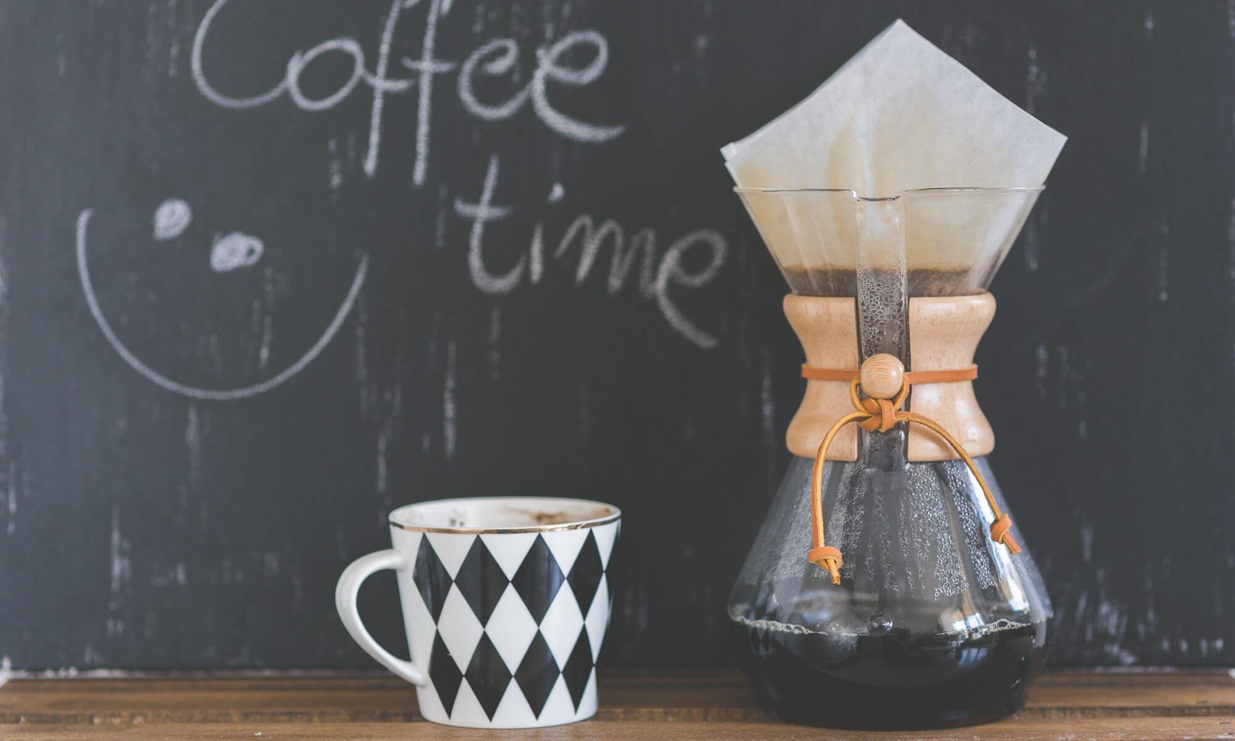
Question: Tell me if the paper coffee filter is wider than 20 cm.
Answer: Nope.

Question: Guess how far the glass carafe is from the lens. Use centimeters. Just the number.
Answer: 75.9

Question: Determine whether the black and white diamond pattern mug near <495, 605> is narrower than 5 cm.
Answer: Nope.

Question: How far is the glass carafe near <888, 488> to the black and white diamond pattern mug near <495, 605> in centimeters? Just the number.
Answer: 17.3

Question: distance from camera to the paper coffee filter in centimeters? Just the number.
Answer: 77.1

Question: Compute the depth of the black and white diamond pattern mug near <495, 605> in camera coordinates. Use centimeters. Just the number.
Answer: 77.1

